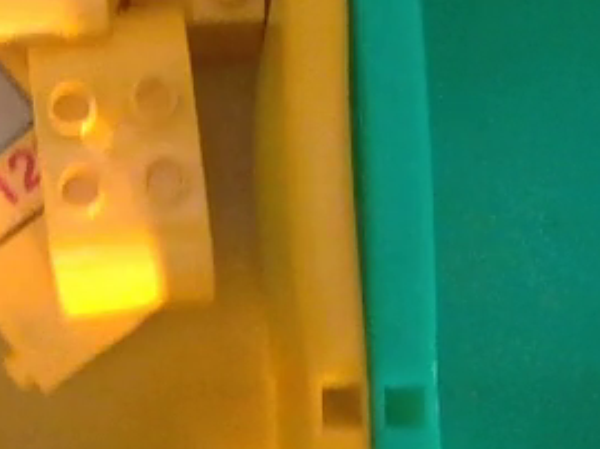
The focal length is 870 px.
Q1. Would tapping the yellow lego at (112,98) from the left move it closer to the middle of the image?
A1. yes

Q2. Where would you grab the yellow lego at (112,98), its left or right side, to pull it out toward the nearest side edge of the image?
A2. left

